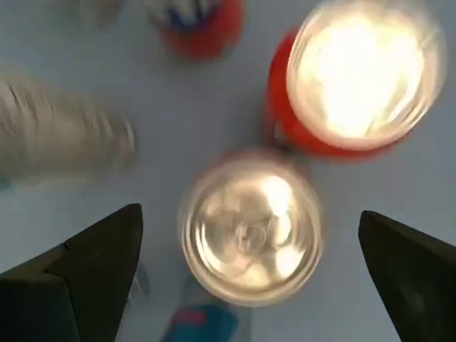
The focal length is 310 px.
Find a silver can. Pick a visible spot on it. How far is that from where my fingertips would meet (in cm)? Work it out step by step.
Where the fingertips would meet: pixel (255, 225), depth ≈ 10.9 cm
Silver can: pixel (250, 225), depth ≈ 11.5 cm
Ahead = object depth - fingertip depth = 11.5 - 10.9 = 0.6 cm
Right of the fingertips ≈ -0.1 cm
Down from the fingertips ≈ 0.1 cm
Straight-line distance = √(ahead² + right² + down²) = √(0.6² + (-0.1)² + 0.1²) = 0.6 cm
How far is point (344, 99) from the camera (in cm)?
11.0
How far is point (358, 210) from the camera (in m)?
0.232
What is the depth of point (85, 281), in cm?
6.9
